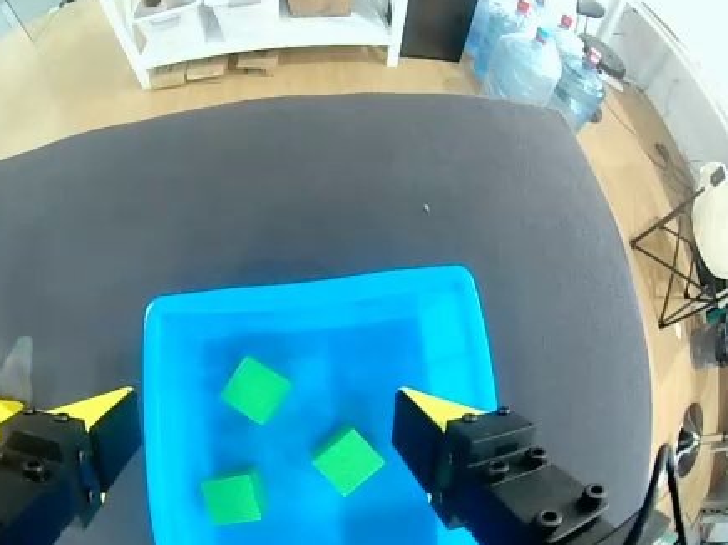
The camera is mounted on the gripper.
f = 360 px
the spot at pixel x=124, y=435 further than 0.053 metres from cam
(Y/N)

Y.

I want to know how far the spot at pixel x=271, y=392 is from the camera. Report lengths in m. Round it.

0.19 metres.

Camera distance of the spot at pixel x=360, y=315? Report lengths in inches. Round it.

8 inches.

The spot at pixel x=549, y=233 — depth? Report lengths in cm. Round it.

28 centimetres.

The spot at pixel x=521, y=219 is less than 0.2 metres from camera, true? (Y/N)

N.

